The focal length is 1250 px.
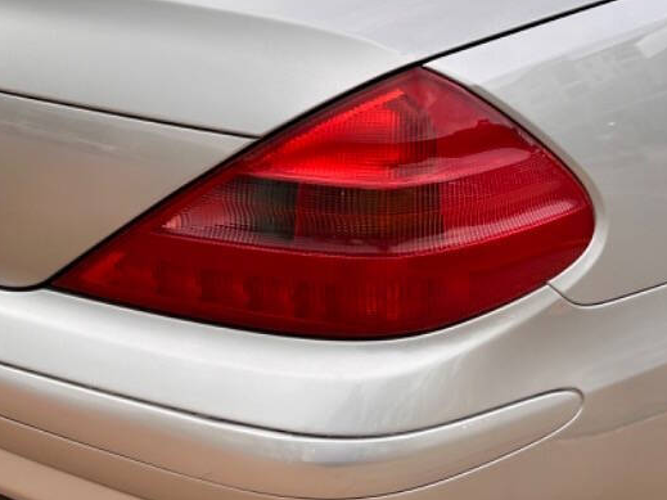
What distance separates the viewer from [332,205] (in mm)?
1346

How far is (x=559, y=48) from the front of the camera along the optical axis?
4.77ft

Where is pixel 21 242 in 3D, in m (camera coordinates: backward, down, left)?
(-1.49, -0.01, 0.38)

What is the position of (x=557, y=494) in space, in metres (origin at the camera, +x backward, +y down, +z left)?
(-1.53, 0.29, -0.27)

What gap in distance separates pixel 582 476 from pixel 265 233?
0.51 m

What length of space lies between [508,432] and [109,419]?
1.47ft

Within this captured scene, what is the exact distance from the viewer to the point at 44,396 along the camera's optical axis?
4.75 ft

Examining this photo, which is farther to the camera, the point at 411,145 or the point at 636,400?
the point at 636,400

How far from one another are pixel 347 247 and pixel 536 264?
0.22 metres

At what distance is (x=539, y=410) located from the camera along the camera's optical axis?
1457mm

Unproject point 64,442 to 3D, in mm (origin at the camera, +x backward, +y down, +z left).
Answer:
(-1460, 223, 312)

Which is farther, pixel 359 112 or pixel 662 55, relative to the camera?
pixel 662 55

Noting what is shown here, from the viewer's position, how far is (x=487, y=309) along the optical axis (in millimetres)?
1400

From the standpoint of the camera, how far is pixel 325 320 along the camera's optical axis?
4.51ft

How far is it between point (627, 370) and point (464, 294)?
11.1 inches

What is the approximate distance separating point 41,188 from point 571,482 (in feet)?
2.38

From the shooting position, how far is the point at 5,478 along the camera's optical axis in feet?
5.15

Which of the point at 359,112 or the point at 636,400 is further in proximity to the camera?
the point at 636,400

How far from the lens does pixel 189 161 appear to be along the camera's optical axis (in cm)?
136

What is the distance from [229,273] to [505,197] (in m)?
0.32

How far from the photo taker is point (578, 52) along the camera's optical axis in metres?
1.47
